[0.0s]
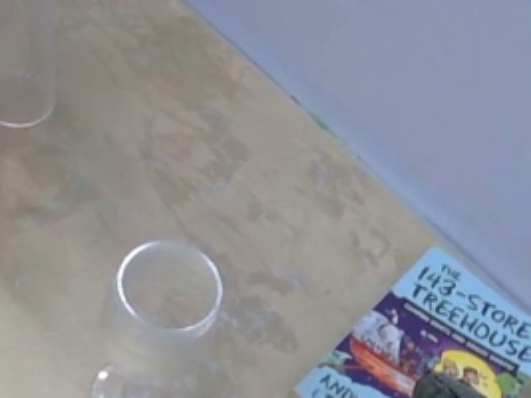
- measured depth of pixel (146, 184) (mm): 683
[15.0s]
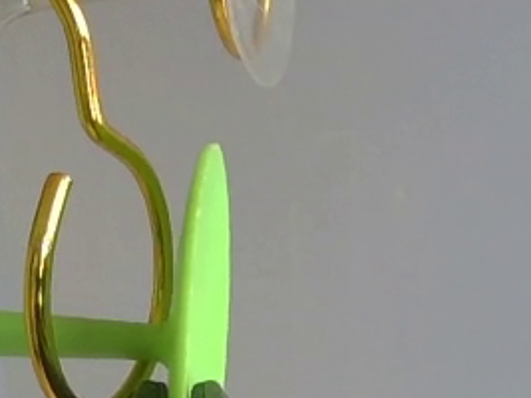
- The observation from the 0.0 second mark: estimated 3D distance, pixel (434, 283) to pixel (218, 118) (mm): 248
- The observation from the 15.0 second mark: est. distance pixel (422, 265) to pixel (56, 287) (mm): 258
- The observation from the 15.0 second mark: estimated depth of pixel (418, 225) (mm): 491
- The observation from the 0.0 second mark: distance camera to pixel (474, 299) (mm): 669
